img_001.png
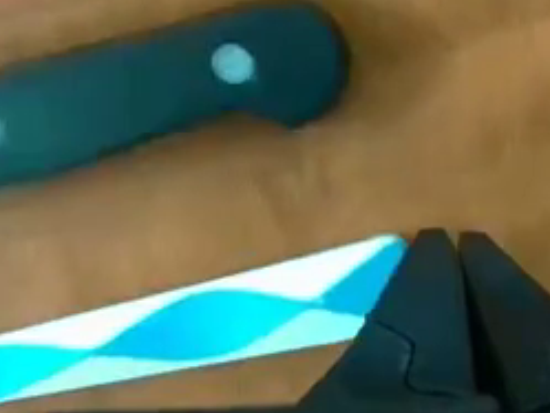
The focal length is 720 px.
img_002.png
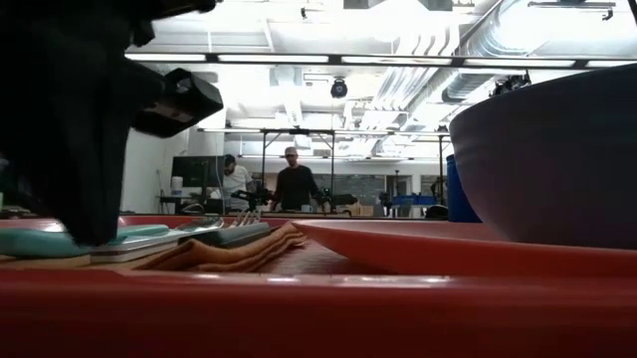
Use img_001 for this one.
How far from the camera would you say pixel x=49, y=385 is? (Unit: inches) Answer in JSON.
{"result_in": 4.9}
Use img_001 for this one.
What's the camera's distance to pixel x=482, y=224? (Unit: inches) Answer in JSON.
{"result_in": 4.5}
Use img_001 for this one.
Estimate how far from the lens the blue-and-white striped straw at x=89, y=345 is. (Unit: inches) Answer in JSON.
{"result_in": 4.9}
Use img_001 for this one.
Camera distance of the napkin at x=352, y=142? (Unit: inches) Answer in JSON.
{"result_in": 4.6}
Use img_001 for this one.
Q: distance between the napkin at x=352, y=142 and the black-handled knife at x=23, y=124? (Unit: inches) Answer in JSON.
{"result_in": 2.0}
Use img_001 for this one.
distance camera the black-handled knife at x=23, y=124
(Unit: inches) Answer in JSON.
{"result_in": 4.6}
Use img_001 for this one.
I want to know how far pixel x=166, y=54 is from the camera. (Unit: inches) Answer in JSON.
{"result_in": 4.4}
